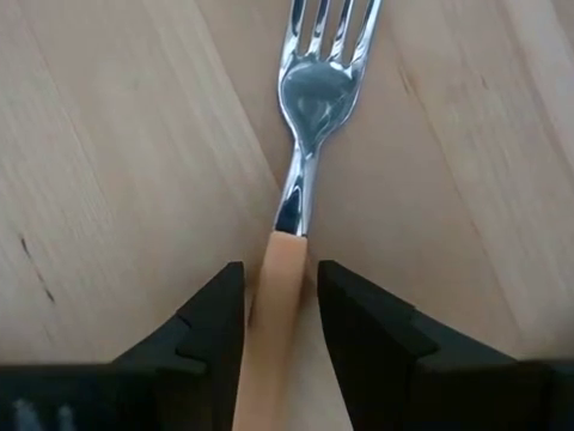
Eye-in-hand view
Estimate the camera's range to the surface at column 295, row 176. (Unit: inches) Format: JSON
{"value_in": 4.1}
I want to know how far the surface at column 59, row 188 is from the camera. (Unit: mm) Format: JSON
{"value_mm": 101}
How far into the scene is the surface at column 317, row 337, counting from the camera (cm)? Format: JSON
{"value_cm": 10.6}
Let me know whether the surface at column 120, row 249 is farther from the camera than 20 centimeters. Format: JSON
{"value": false}
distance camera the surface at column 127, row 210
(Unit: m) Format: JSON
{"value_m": 0.103}
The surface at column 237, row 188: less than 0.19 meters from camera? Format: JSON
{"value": true}
